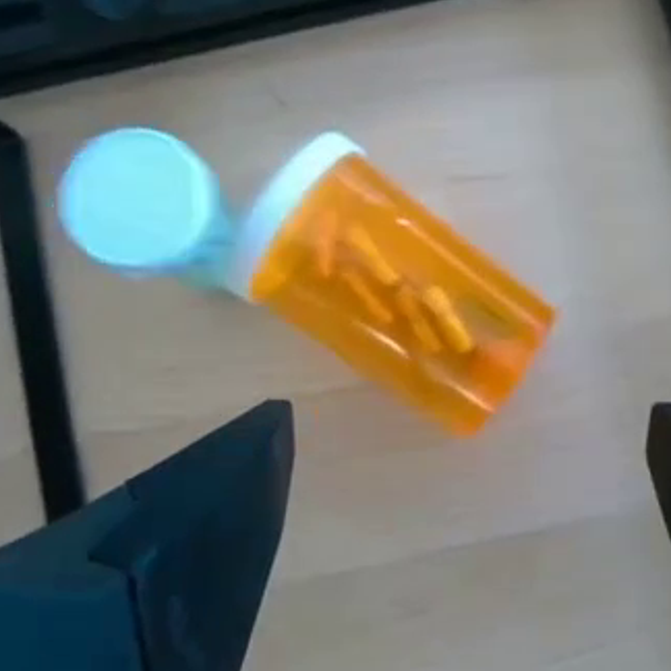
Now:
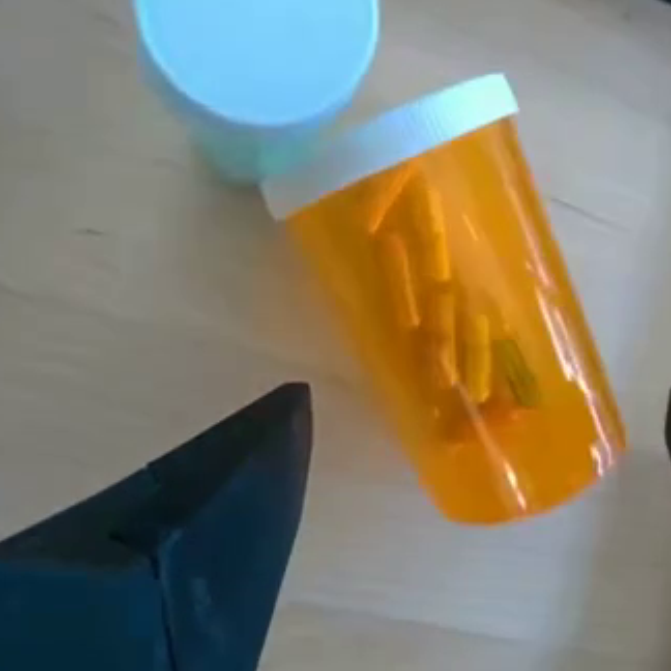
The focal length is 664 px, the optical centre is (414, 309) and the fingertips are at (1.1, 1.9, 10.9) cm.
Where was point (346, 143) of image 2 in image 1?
[247, 233]
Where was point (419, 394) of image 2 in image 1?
[399, 371]
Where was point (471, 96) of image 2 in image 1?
[311, 157]
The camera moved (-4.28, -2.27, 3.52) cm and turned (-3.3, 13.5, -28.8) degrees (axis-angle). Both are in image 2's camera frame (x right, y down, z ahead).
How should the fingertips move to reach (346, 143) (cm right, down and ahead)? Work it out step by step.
In image 1: (247, 233)
Lens distortion: small
With the camera's turn undone = (247, 233) rotated by (3.3, -13.5, 28.8) degrees = (146, 68)
Parallax in x = 146 - 346 = -200 px
Pixels from centre = 146 - 414 = -268 px
Depth = (focal length * move right - pixels from centre * move ahead) / parallax = (664 * (-4.28) - (-268) * 3.52) / (-200) = (-2841.92 - (-943.36)) / (-200) = -1898.56 / (-200) = 9.5 cm
Right of the camera = (x - centre x) * depth / focal length = (346 - 414) * 9.5 / 664 = -1.0 cm
Down from the camera = (y - centre y) * depth / focal length = (143 - 309) * 9.5 / 664 = -2.4 cm
From the fingertips = (right, down, depth) - fingertips = (-1.0, -2.4, 9.5) - (1.1, 1.9, 10.9) = (-2.1, -4.3, -1.4) cm
Between the fingers? no
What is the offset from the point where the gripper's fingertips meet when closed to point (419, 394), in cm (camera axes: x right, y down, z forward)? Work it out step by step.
In image 1: (399, 371)
Lens distortion: small
With the camera's turn undone = (399, 371) rotated by (3.3, -13.5, 28.8) degrees = (226, 281)
Parallax in x = 226 - 419 = -193 px
Pixels from centre = 226 - 414 = -188 px
Depth = (focal length * move right - pixels from centre * move ahead) / parallax = (664 * (-4.28) - (-188) * 3.52) / (-193) = (-2841.92 - (-661.76)) / (-193) = -2180.16 / (-193) = 11.3 cm
Right of the camera = (x - centre x) * depth / focal length = (419 - 414) * 11.3 / 664 = 0.1 cm
Down from the camera = (y - centre y) * depth / focal length = (394 - 309) * 11.3 / 664 = 1.4 cm
From the fingertips = (right, down, depth) - fingertips = (0.1, 1.4, 11.3) - (1.1, 1.9, 10.9) = (-1.0, -0.5, 0.4) cm
Between the fingers? yes
